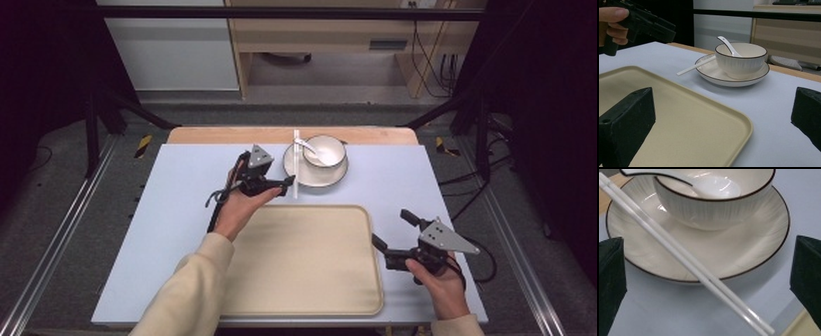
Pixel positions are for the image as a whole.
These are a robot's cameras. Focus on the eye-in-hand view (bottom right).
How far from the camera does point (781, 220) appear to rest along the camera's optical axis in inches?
9.58

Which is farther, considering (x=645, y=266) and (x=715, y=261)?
(x=715, y=261)

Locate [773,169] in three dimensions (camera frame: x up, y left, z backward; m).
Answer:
(0.073, -0.055, -0.216)

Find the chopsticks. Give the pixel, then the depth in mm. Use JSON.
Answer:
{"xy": [681, 254], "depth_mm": 192}

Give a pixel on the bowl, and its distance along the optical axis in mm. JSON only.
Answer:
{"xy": [707, 212], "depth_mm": 195}

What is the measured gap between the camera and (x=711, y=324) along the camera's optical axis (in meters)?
0.20

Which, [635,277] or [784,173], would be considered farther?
[784,173]

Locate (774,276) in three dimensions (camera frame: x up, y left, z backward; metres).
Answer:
(-0.022, -0.057, -0.231)

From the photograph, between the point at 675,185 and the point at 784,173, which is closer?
the point at 675,185

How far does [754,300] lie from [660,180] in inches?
5.10

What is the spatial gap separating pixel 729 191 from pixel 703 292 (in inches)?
4.50

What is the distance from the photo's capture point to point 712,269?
8.79 inches

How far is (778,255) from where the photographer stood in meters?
0.25

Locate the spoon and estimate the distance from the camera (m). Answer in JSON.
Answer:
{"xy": [681, 179], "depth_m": 0.215}

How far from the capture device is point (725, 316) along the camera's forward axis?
0.666 ft

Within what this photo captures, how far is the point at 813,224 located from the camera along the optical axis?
0.910 feet

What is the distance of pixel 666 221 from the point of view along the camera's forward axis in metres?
0.26

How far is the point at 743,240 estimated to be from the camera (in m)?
0.25

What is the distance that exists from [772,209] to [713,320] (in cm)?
12.9

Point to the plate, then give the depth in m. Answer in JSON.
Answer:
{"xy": [751, 251], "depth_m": 0.237}
